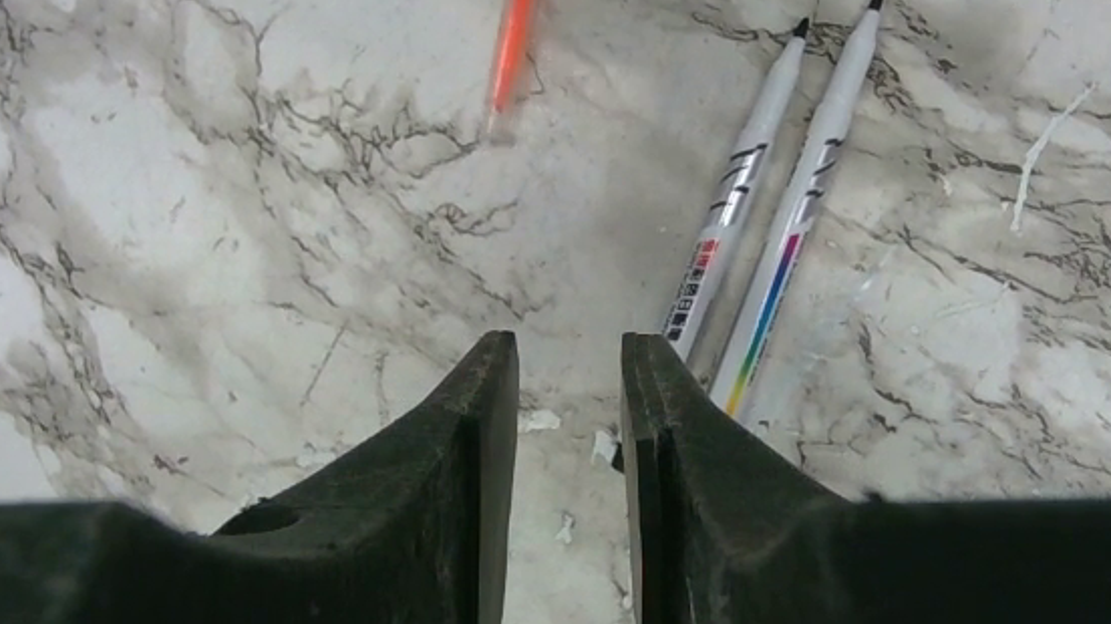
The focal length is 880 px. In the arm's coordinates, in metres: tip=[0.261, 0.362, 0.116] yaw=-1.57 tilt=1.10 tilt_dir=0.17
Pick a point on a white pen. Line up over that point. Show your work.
White pen: pixel (798, 208)
Spot straight below the gripper: (693, 376)
Offset right in the picture ≈ 0.032 m
Offset up in the picture ≈ 0.043 m
Picture right, in the arm's axes = (cos(yaw), sin(yaw)) = (cos(-1.57), sin(-1.57)) = (0.001, -1.000)
Picture up, in the arm's axes = (-sin(yaw), cos(yaw)) = (1.000, 0.001)
Move = offset right · picture right + offset up · picture up = 0.032 · (0.001, -1.000) + 0.043 · (1.000, 0.001) = (0.043, -0.032) m
Target = tip + move = (0.261, 0.362) + (0.043, -0.032) = (0.304, 0.330) m
Distance to move = √(0.043² + (-0.032)²) = 0.054 m
Lined up before the move (within 0.02 m)? 0.054 ≥ 0.02, so no
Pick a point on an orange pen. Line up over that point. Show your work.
Orange pen: pixel (514, 1)
Spot straight below the gripper: (693, 376)
Offset right in the picture ≈ -0.052 m
Offset up in the picture ≈ 0.116 m
Picture right, in the arm's axes = (cos(yaw), sin(yaw)) = (cos(-1.57), sin(-1.57)) = (0.001, -1.000)
Picture up, in the arm's axes = (-sin(yaw), cos(yaw)) = (1.000, 0.001)
Move = offset right · picture right + offset up · picture up = -0.052 · (0.001, -1.000) + 0.116 · (1.000, 0.001) = (0.116, 0.052) m
Target = tip + move = (0.261, 0.362) + (0.116, 0.052) = (0.377, 0.414) m
Distance to move = √(0.116² + 0.052²) = 0.127 m
Lined up before the move (within 0.02 m)? 0.127 ≥ 0.02, so no
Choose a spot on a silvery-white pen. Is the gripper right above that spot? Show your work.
Silvery-white pen: pixel (739, 186)
Spot straight below the gripper: (693, 376)
Offset right in the picture ≈ 0.016 m
Offset up in the picture ≈ 0.050 m
Picture right, in the arm's axes = (cos(yaw), sin(yaw)) = (cos(-1.57), sin(-1.57)) = (0.001, -1.000)
Picture up, in the arm's axes = (-sin(yaw), cos(yaw)) = (1.000, 0.001)
Move = offset right · picture right + offset up · picture up = 0.016 · (0.001, -1.000) + 0.050 · (1.000, 0.001) = (0.050, -0.016) m
Target = tip + move = (0.261, 0.362) + (0.050, -0.016) = (0.311, 0.346) m
Distance to move = √(0.050² + (-0.016)²) = 0.052 m
Lined up (within 0.02 m)? 0.052 ≥ 0.02, so no
